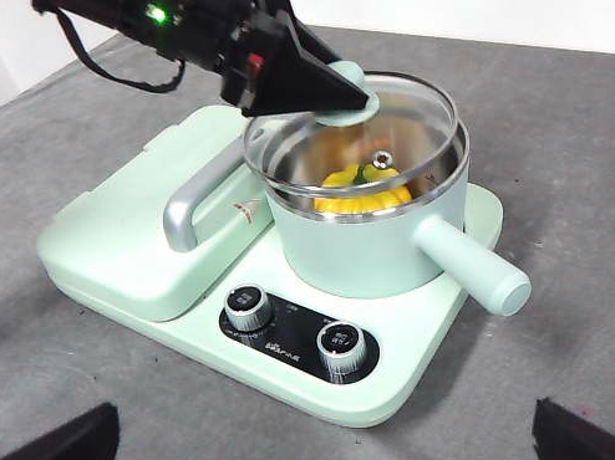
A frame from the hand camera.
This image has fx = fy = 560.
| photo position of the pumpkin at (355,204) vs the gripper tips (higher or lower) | higher |
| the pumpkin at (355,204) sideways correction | right: 0.020 m |
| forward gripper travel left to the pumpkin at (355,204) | 0.267 m |
